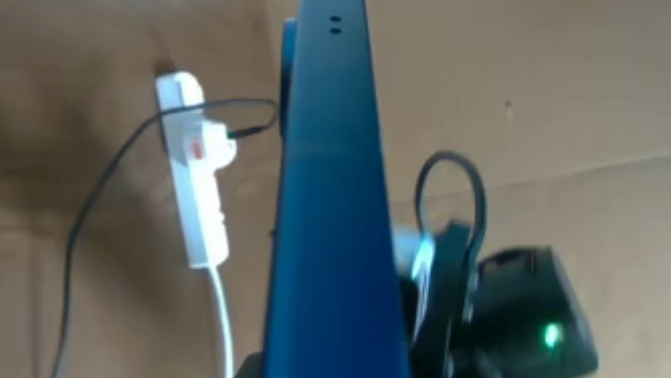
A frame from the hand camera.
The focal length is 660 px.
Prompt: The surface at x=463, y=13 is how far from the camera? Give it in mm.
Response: It's 998 millimetres away.

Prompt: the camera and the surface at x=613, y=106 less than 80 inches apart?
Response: Yes

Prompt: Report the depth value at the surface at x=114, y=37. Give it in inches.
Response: The camera is 24.2 inches from the surface at x=114, y=37.

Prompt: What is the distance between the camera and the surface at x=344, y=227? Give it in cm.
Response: Its depth is about 8.3 centimetres.

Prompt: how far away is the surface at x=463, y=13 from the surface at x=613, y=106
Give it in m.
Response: ~0.257 metres

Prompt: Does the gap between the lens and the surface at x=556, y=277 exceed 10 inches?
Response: Yes

